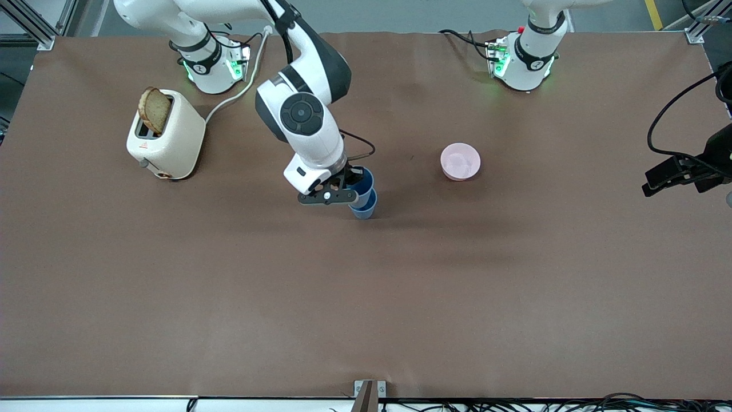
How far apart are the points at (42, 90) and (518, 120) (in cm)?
163.6
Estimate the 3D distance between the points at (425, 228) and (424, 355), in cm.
34.9
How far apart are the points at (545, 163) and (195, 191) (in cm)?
110.0
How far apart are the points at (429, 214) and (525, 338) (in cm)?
42.1
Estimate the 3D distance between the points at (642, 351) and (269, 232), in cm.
106.2
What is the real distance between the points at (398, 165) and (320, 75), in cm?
58.5
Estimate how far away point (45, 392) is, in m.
0.978
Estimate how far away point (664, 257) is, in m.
1.070
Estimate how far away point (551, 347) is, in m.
0.991
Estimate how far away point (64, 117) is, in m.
1.279
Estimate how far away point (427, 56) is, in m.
1.336
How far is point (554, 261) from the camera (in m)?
1.075
